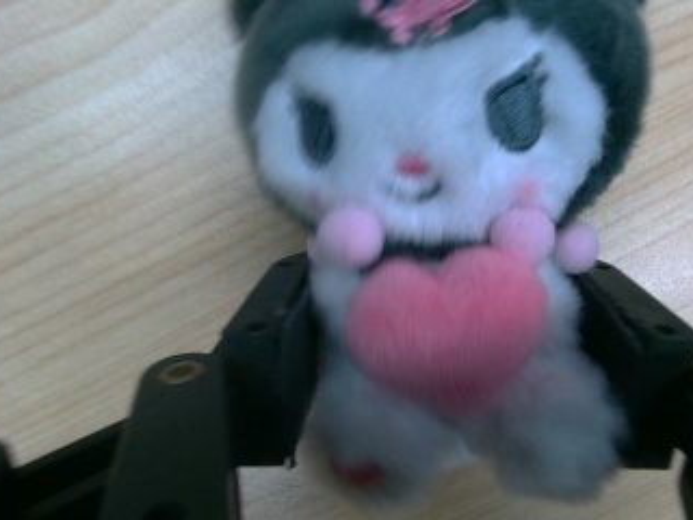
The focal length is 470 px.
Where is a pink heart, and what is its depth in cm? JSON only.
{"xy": [447, 326], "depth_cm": 6.1}
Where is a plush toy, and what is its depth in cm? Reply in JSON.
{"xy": [442, 113], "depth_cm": 7.4}
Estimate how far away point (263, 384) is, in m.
0.069
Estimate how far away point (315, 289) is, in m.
0.079
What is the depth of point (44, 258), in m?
0.114
